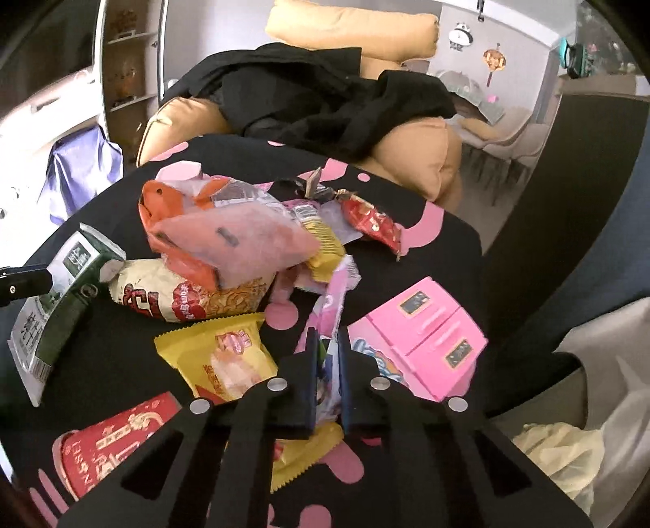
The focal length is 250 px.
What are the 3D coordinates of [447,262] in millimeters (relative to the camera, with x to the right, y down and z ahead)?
(146, -13, 278)

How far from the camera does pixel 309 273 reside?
200 mm

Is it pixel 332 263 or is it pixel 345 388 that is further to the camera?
pixel 332 263

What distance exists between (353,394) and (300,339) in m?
0.107

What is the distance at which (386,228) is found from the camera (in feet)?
0.829

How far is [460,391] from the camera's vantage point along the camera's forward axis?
0.174 m

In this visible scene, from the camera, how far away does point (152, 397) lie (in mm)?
128

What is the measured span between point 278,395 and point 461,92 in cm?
240.0

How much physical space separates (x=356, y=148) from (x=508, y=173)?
264.4 centimetres

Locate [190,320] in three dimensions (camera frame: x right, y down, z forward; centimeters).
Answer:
(-10.1, 3.5, 16.7)

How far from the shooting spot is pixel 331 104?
50.6cm

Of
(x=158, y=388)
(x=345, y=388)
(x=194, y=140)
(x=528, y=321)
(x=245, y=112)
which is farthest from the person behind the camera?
(x=245, y=112)

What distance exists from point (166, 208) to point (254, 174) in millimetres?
169

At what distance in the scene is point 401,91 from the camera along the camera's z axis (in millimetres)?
331

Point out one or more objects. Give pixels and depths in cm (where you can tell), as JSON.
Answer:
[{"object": "pink cartoon wrapper", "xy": [331, 309], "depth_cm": 12.9}, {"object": "tabletop", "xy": [439, 252], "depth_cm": 28.8}, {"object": "lined bin", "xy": [562, 455]}, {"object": "pink toy cabinet", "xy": [431, 341], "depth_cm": 14.7}, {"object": "orange bag", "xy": [211, 228], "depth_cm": 15.3}]

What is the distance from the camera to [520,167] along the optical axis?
1952mm

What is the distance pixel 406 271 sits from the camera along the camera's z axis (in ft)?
0.836

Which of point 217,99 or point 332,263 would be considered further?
point 217,99
